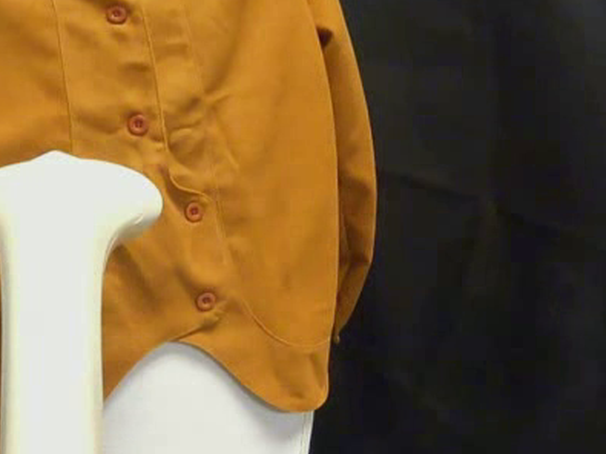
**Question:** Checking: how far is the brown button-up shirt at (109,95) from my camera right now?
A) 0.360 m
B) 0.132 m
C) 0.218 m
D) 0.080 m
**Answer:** A)

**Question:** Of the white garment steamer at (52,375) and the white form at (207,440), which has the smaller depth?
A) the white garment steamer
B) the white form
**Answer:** A)

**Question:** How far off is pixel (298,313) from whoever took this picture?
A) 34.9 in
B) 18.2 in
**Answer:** B)

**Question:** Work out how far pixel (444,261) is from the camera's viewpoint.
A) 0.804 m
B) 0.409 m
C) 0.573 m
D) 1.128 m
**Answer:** A)

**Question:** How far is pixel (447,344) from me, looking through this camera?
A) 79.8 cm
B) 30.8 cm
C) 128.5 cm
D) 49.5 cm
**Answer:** A)

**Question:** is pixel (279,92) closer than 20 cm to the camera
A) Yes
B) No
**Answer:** B)

